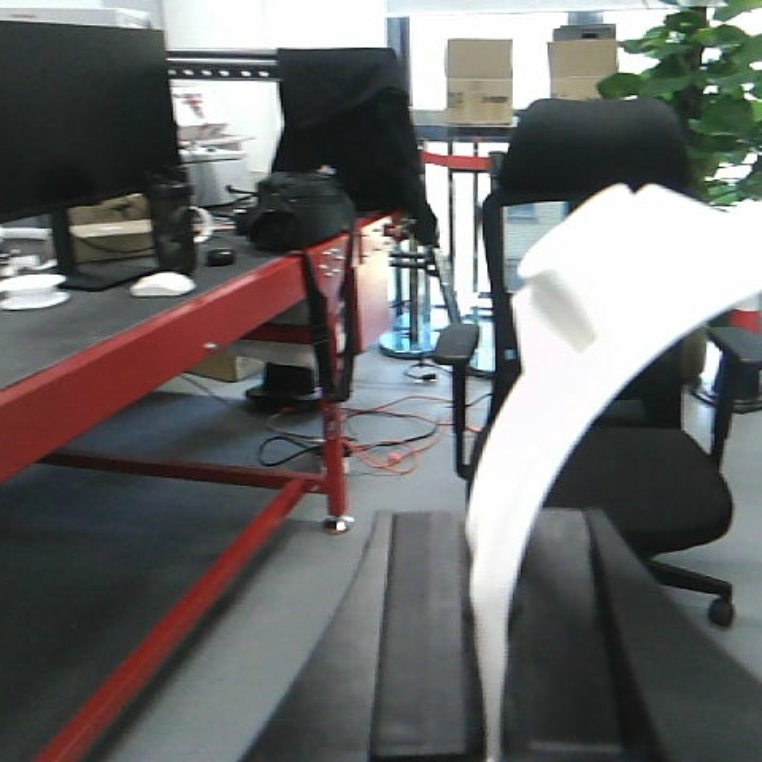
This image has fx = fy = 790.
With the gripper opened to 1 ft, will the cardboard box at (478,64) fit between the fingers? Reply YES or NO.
YES.
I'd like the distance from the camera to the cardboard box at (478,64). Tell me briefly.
I'd say 9 ft.
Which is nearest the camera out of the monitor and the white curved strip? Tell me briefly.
The white curved strip is closest.
